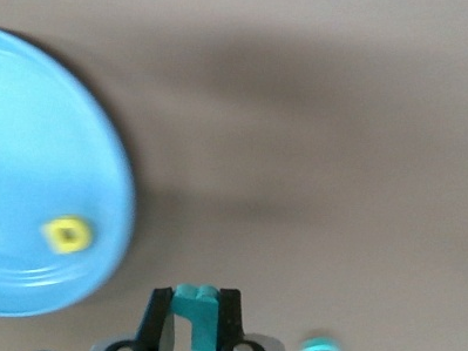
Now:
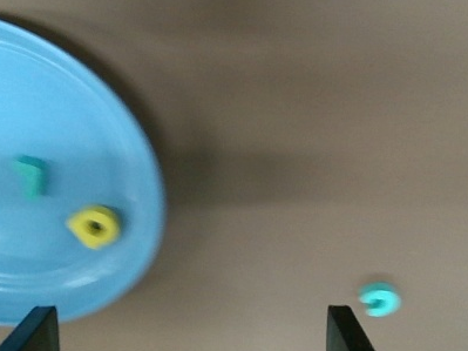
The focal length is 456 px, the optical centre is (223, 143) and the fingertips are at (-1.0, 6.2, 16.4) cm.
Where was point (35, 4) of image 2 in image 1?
[55, 33]
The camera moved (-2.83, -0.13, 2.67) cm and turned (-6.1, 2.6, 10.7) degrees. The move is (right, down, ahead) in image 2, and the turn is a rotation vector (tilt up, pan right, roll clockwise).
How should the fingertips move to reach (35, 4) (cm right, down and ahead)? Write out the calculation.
Match in image 1: (55, 33)
Lens distortion: small
With the camera's turn undone = (55, 33) rotated by (6.1, -2.6, -10.7) degrees = (3, 15)
Parallax in x = 3 − 35 = -32 px
Pixels from centre = 3 − 223 = -220 px
Depth = (focal length × move right − pixels from centre × move ahead) ÷ parallax = (456 × (-2.83) − (-220) × 2.67) ÷ (-32) = (-1290.48 − (-587.4)) ÷ (-32) = -703.08 ÷ (-32) = 22.0 cm
Right of the camera = (x − centre x) × depth ÷ focal length = (35 − 223) × 22.0 ÷ 456 = -9.1 cm
Down from the camera = (y − centre y) × depth ÷ focal length = (4 − 143) × 22.0 ÷ 456 = -6.7 cm
Offset = (right, down, depth) − fingertips = (-9.1, -6.7, 22.0) − (-1.0, 6.2, 16.4) = (-8.1, -12.9, 5.6) cm
Is that point where the fingertips would close? no
